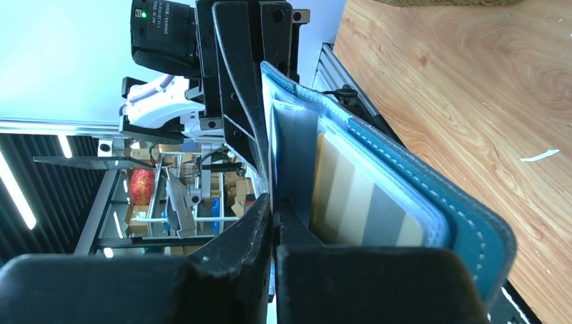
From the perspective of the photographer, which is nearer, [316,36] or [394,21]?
[394,21]

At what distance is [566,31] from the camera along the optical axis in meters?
0.255

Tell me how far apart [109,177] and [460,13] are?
206.17 inches

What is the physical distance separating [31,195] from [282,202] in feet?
13.222

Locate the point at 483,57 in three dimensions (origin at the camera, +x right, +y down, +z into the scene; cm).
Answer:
(21.6, -11.4, 33.2)

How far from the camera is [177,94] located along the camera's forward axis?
0.399m

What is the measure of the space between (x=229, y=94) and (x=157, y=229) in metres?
4.377

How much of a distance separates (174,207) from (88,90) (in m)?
0.375

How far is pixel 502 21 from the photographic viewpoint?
312 millimetres

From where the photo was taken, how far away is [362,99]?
596 mm

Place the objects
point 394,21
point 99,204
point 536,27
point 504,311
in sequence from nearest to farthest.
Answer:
point 536,27, point 504,311, point 394,21, point 99,204

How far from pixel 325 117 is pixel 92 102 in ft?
2.918

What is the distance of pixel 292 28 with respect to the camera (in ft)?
0.704

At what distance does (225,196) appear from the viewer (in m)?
4.515

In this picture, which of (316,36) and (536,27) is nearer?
(536,27)

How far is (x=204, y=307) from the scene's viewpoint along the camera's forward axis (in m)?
0.046

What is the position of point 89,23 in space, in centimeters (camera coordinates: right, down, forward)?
(-44.3, -31.1, 68.7)

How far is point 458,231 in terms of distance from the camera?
0.069m

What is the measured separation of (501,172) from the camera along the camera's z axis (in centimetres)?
30.8

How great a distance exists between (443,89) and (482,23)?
83mm

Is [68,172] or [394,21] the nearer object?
[394,21]

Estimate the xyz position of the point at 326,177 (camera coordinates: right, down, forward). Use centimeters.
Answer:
(1.5, 0.6, 11.3)

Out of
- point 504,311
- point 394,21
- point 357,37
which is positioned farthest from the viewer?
point 357,37
